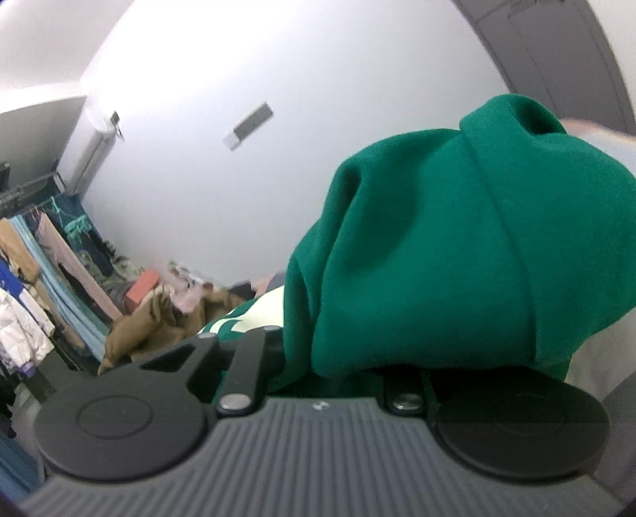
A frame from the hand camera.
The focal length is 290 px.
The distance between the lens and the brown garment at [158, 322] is 2.1 ft.
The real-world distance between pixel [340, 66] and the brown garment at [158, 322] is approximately 4.8 ft.
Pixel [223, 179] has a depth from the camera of 5.5 ft.
